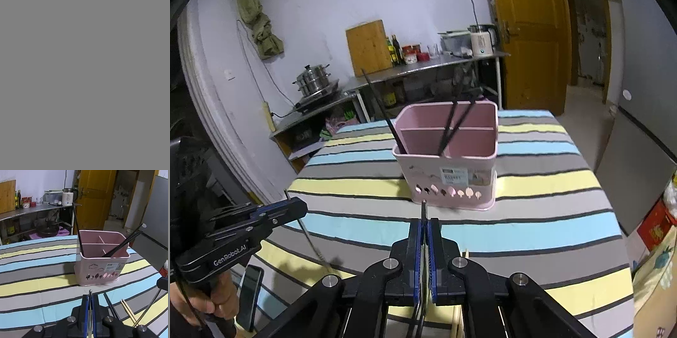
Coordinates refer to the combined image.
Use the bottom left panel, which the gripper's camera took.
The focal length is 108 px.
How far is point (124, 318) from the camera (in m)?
0.27
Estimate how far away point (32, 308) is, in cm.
24.4
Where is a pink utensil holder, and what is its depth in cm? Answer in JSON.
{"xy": [101, 263], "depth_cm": 28.7}
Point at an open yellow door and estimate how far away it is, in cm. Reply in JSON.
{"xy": [96, 188], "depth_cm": 138.9}
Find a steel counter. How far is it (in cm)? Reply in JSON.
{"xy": [29, 211], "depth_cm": 91.3}
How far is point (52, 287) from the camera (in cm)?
30.6
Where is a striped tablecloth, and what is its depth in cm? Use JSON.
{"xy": [21, 289], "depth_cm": 27.5}
